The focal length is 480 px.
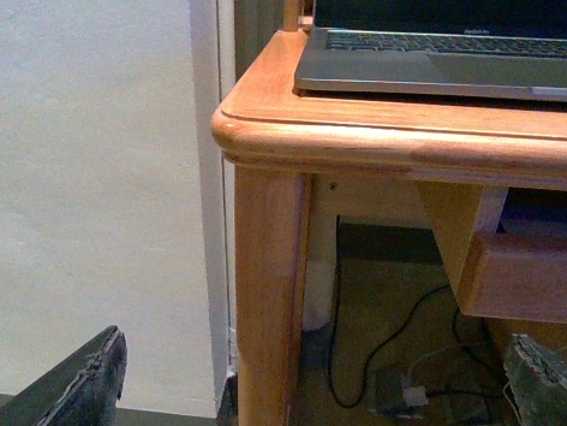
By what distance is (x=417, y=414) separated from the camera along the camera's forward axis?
101.9 cm

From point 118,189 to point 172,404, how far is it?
1.411ft

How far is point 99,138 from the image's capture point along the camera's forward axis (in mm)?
597

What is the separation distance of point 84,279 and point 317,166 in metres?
0.567

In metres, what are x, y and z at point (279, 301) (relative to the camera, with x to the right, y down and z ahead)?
(-0.003, 0.060, 0.322)

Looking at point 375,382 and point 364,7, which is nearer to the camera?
point 364,7

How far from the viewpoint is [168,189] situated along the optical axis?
62.2 cm

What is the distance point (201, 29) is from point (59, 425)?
1.802 ft

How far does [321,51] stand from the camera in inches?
14.65

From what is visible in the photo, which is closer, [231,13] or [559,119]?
[559,119]

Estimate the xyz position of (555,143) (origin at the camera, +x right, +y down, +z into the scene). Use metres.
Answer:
(0.136, -0.034, 0.244)

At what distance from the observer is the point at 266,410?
0.373 m

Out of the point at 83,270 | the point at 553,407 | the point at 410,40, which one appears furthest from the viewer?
the point at 83,270

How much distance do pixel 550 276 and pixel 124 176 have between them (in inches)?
19.90

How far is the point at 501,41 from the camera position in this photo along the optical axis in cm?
44.2

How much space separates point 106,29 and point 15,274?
1.356ft

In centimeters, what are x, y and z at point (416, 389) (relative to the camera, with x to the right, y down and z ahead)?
(29.6, 39.2, 104.7)

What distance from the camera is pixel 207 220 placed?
2.140ft

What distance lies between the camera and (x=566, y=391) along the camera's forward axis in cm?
8.1

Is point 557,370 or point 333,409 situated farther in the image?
point 333,409

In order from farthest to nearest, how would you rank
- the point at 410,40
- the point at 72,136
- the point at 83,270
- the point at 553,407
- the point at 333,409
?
the point at 333,409 → the point at 83,270 → the point at 72,136 → the point at 410,40 → the point at 553,407

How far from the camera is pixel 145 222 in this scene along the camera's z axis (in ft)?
2.128

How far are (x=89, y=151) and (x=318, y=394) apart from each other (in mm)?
744
